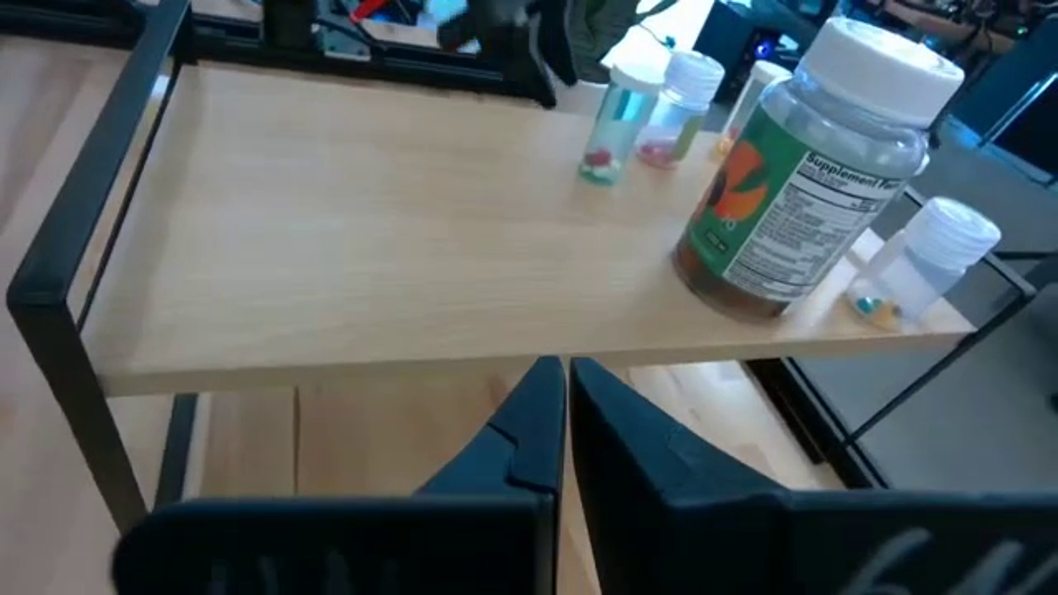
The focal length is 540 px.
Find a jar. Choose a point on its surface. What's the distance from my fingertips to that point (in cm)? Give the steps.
Where the fingertips would meet: pixel (571, 386), depth ≈ 10.9 cm
Jar: pixel (829, 151), depth ≈ 19.2 cm
Ahead = object depth - fingertip depth = 19.2 - 10.9 = 8.3 cm
Right of the fingertips ≈ 10.1 cm
Down from the fingertips ≈ -7.0 cm
Straight-line distance = √(ahead² + right² + down²) = √(8.3² + 10.1² + (-7.0)²) = 14.8 cm
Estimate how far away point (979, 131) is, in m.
3.421
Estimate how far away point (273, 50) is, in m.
0.578
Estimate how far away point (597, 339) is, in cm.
21.2
